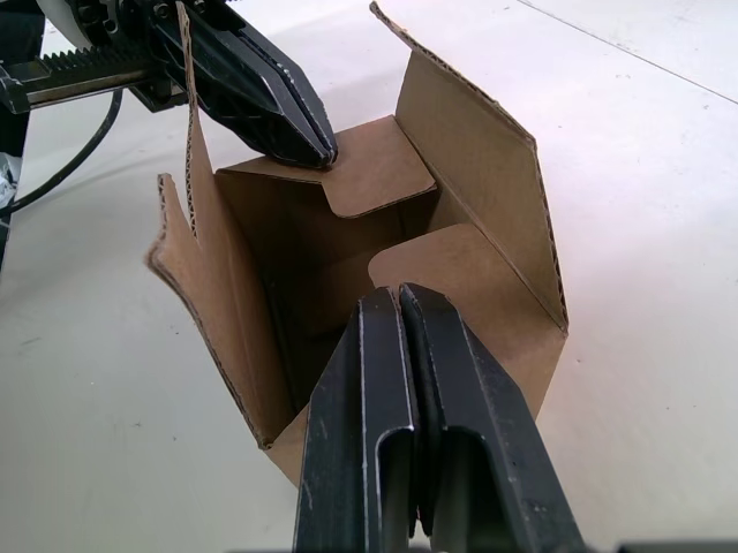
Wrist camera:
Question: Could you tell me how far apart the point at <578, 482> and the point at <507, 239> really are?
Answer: approximately 0.074 m

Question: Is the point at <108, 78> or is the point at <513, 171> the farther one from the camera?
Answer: the point at <108, 78>

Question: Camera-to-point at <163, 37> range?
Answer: approximately 0.142 m

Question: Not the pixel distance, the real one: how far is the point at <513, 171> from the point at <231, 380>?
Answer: approximately 0.077 m

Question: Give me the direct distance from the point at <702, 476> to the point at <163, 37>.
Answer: approximately 0.207 m

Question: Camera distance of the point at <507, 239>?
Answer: approximately 0.114 m

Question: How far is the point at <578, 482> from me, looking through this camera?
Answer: approximately 0.128 m

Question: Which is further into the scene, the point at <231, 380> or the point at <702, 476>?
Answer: the point at <702, 476>

